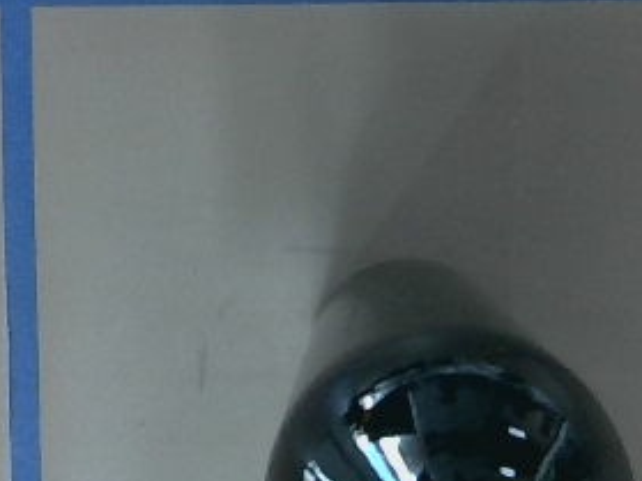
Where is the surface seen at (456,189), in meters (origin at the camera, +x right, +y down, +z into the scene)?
(0.045, -0.017, 0.349)

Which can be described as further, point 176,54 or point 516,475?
point 176,54

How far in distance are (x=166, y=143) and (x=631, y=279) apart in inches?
6.28

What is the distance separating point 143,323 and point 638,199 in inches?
6.63

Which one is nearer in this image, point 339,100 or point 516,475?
point 516,475

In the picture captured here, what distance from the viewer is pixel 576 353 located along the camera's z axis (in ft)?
1.156

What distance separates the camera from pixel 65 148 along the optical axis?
1.150ft

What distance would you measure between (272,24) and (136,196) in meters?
0.072

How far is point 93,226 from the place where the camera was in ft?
1.157

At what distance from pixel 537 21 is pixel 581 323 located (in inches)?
3.95

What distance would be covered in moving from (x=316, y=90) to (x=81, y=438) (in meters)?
0.139

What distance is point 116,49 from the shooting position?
0.347 m

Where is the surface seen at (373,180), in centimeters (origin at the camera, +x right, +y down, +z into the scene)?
(1.7, -2.0, 34.9)

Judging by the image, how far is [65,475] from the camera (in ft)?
1.181

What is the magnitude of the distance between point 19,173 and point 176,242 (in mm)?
56

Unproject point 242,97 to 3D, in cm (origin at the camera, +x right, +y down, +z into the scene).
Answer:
(-2.6, -4.7, 34.8)

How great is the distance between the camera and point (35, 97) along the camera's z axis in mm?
349

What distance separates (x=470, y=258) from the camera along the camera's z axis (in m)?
0.350

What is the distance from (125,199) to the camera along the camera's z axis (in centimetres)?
35.2

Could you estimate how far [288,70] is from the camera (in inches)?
13.64

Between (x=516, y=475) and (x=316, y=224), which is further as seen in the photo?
(x=316, y=224)
